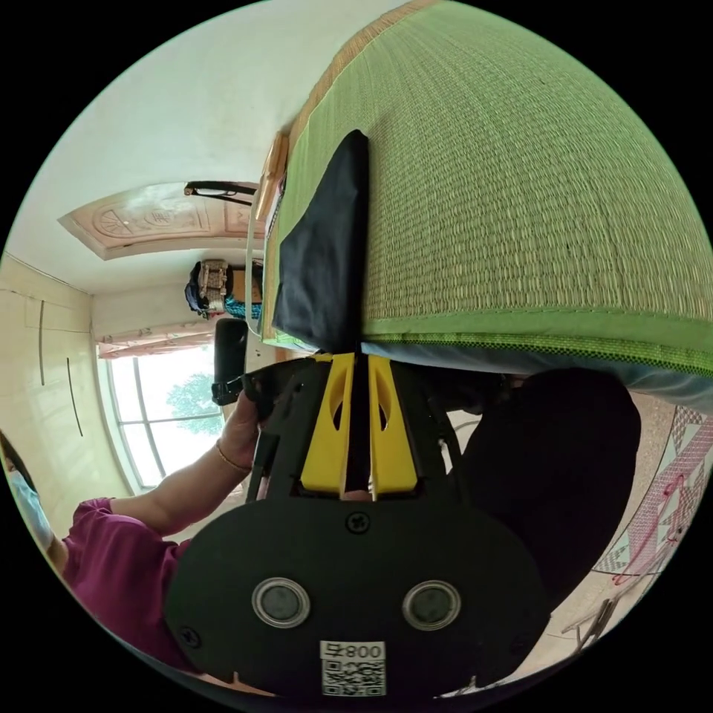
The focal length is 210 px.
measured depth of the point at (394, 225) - 0.30 m
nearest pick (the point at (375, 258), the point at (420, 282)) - The point at (420, 282)
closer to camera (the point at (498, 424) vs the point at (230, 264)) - The point at (498, 424)
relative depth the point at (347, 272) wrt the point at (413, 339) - 0.08 m
